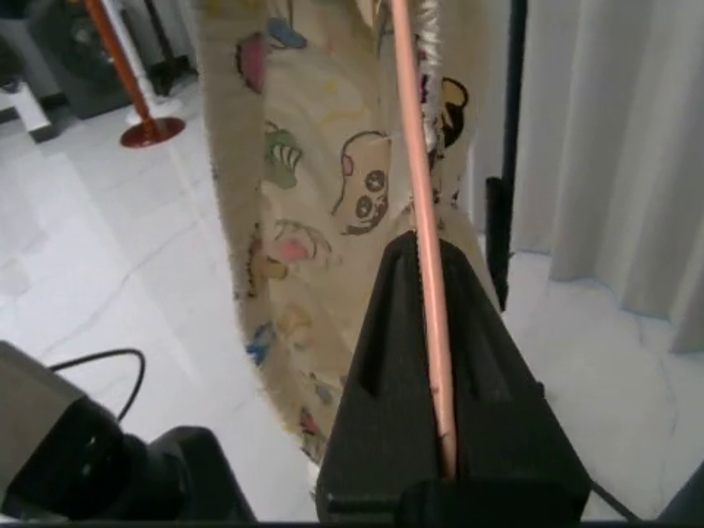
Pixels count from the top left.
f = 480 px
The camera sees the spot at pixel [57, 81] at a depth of three hundred twenty-four centimetres.
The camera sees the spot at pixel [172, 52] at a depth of three hundred forty-six centimetres.
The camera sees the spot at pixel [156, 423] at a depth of one hundred thirty-nine centimetres.
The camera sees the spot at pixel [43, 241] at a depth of two hundred thirty centimetres.
